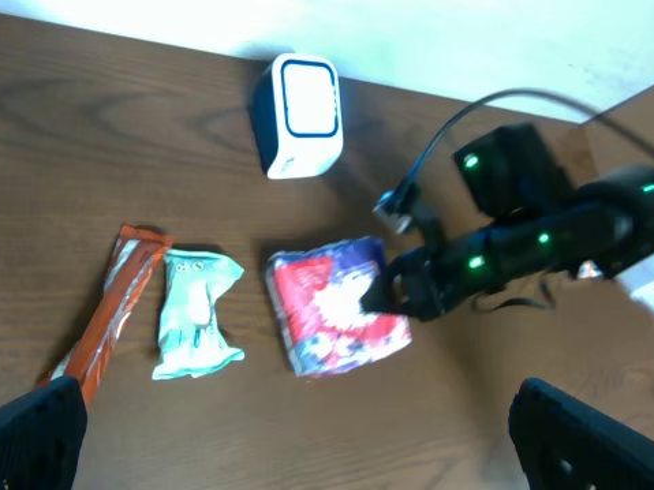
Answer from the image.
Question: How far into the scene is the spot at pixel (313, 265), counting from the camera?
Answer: ~44.8cm.

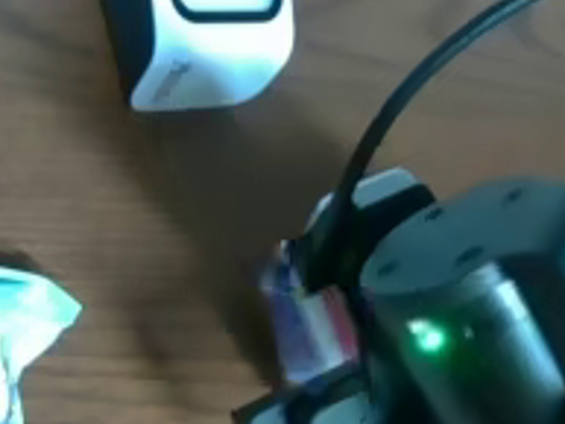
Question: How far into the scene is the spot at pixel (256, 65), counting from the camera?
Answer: ~52.3cm.

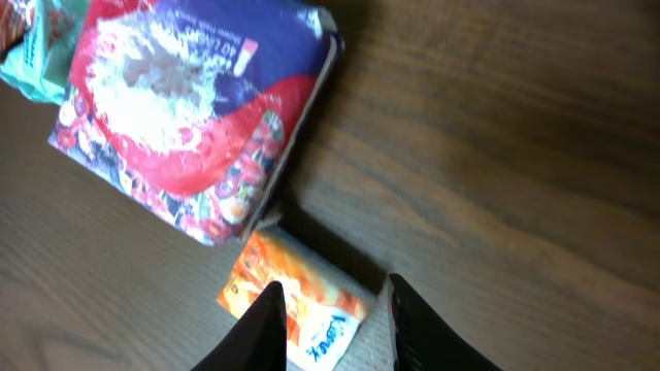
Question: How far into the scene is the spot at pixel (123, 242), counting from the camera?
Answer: ~24.0cm.

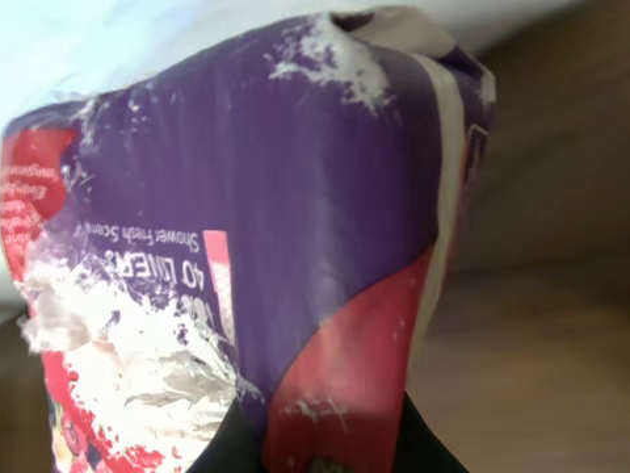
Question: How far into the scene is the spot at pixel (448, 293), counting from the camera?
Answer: ~20.9cm.

